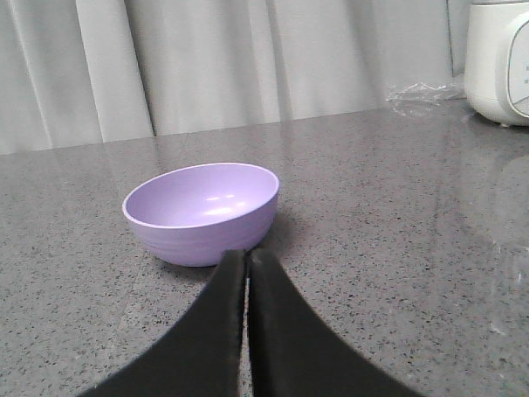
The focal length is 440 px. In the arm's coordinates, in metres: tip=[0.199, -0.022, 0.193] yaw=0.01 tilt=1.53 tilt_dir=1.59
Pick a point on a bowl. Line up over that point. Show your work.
Bowl: at (190, 213)
Where the gripper would land: below the image
Gap right in the image ≈ -0.065 m
Gap up in the image ≈ 0.274 m
Image right, in the arm's axes = (cos(yaw), sin(yaw)) = (cos(0.01), sin(0.01)) = (1.000, 0.010)
Image up, in the arm's axes = (-sin(yaw), cos(yaw)) = (-0.010, 1.000)
Move = gap right × image right + gap up × image up = -0.065 × (1.000, 0.010) + 0.274 × (-0.010, 1.000) = (-0.068, 0.273) m
Goal = tip + move = (0.199, -0.022) + (-0.068, 0.273) = (0.131, 0.251) m
Length of the move = √((-0.068)² + 0.273²) = 0.281 m
Lined up before the move (within 0.02 m)? 0.281 ≥ 0.02, so no
